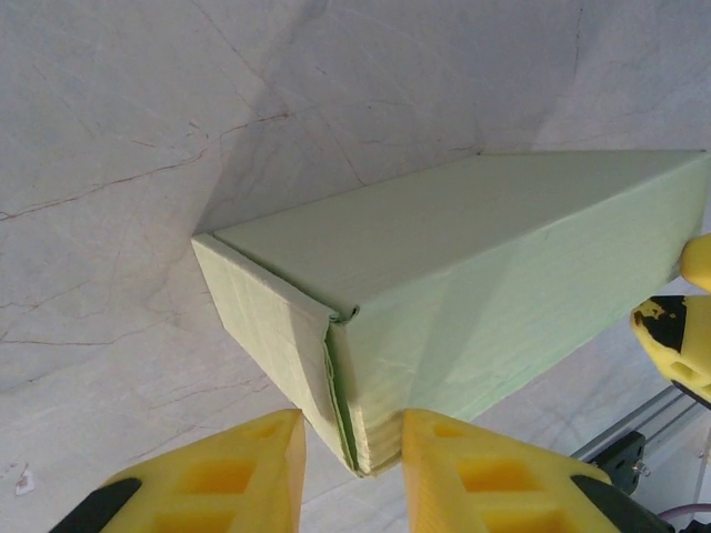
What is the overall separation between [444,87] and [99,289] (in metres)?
0.169

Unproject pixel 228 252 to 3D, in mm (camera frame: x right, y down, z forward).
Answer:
(-37, -5, 135)

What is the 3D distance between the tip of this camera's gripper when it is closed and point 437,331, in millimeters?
28

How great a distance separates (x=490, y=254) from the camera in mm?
96

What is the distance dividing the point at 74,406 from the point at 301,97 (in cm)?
14.0

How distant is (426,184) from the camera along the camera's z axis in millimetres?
175

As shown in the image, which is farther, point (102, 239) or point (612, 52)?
point (612, 52)

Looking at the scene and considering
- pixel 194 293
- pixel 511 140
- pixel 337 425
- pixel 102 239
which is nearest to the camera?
pixel 337 425

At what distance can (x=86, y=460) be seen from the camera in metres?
0.159

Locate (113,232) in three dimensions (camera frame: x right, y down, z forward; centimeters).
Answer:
(-7.9, -1.2, 14.6)

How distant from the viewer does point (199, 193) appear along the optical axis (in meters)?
0.158

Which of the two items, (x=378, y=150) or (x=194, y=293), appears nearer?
(x=194, y=293)

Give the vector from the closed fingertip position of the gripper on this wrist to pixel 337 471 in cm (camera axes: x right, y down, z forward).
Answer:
(-0.7, 7.1, 13.4)

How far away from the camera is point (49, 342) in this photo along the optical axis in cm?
14.3

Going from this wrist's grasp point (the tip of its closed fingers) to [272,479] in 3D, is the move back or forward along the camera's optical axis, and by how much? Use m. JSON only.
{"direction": "back", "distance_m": 0.030}

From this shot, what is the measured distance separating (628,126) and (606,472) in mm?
300

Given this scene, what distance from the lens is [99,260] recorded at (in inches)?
5.73

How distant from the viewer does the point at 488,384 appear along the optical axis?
0.362 feet

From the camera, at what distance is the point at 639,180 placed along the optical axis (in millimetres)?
126

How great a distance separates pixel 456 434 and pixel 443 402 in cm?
2.5

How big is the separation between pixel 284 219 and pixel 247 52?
6.1cm

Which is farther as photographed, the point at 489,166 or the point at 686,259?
the point at 489,166

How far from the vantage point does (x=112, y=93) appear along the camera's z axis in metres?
0.136

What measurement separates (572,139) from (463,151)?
92mm

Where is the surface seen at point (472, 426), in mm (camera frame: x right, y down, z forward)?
(23, 29, 79)

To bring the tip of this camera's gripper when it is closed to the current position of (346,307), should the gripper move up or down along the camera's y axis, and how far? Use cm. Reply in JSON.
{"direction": "up", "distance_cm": 2.8}

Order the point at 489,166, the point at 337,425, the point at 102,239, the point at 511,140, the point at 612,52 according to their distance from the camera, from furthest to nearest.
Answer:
the point at 612,52 > the point at 511,140 > the point at 489,166 > the point at 102,239 > the point at 337,425
